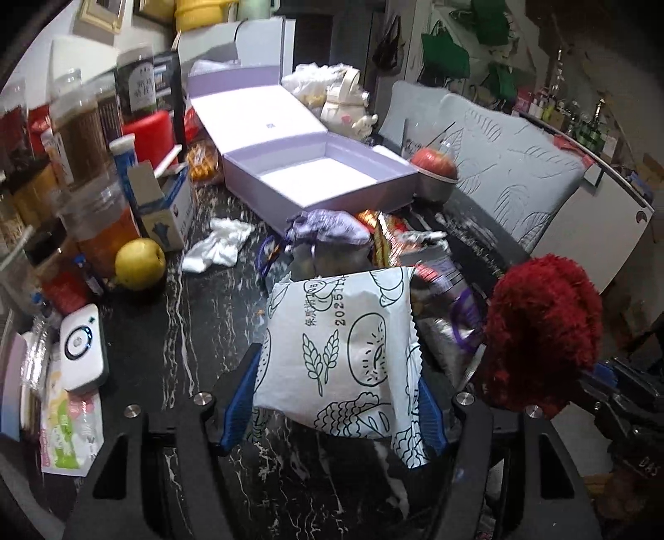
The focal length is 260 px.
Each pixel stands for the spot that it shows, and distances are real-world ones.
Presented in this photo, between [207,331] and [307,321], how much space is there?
0.495ft

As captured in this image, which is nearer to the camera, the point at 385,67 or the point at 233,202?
the point at 233,202

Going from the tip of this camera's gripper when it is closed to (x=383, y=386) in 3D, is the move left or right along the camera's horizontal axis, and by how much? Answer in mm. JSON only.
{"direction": "right", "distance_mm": 20}

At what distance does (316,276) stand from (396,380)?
14.8 centimetres

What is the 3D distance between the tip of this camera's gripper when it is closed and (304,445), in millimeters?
83

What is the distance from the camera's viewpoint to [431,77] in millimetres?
1410

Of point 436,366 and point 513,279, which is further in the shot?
point 436,366

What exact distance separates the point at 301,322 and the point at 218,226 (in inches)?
8.55

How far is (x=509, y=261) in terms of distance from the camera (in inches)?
12.26

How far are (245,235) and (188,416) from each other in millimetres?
244

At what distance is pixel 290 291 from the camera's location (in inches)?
3.97

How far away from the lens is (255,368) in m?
0.10

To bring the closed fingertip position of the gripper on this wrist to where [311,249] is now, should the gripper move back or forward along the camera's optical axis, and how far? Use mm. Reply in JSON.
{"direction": "forward", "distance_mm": 79}

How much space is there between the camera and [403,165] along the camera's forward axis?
0.36 metres

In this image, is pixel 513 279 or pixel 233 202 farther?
pixel 233 202

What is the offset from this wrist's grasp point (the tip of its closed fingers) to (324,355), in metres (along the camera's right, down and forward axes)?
(-0.002, -0.008, -0.041)

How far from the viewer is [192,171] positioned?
0.37 m

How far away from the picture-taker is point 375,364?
90mm

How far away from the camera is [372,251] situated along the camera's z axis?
0.768ft

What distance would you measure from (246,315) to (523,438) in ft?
0.72

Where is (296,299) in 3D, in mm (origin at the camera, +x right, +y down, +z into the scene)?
(-13, 7, 98)

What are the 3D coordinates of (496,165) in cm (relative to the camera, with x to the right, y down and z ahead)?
(40.5, -28.0, 47.7)

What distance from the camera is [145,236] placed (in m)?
0.25

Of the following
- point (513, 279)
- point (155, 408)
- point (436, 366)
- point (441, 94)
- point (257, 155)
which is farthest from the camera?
point (441, 94)

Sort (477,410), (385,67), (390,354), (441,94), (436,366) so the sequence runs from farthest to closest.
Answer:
(385,67), (441,94), (436,366), (390,354), (477,410)

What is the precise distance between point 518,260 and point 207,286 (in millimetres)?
425

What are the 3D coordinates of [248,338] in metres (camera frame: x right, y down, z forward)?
(-0.069, 0.048, 0.204)
